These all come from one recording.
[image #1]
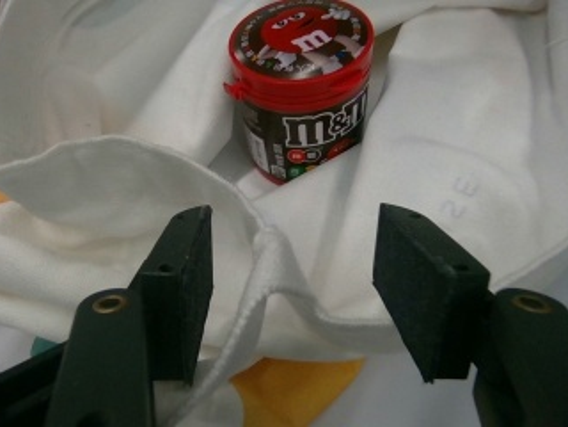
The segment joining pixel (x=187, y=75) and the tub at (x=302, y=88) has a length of 7.2 cm.
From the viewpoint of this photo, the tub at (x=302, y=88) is 15.5 cm away.
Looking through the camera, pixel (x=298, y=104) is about 16.2 cm away.
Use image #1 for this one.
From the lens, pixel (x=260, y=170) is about 21.2 cm away.
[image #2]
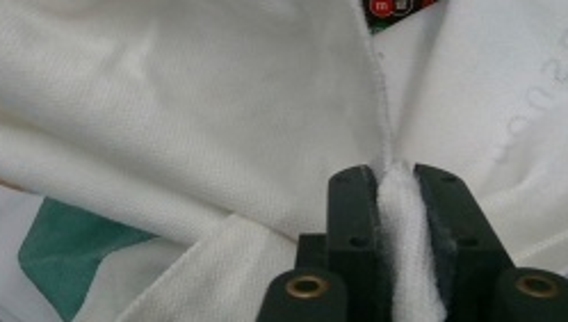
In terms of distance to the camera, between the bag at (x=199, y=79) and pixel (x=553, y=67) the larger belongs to pixel (x=553, y=67).
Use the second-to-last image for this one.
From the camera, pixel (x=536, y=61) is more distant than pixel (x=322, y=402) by 7.5 cm.
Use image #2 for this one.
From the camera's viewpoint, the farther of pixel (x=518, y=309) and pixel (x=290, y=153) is pixel (x=290, y=153).
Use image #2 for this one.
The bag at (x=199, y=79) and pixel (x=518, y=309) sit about 7.7 cm from each other.
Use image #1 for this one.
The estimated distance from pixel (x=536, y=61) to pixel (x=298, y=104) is 15.3 cm.
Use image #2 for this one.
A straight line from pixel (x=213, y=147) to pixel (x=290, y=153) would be 1.6 cm long.
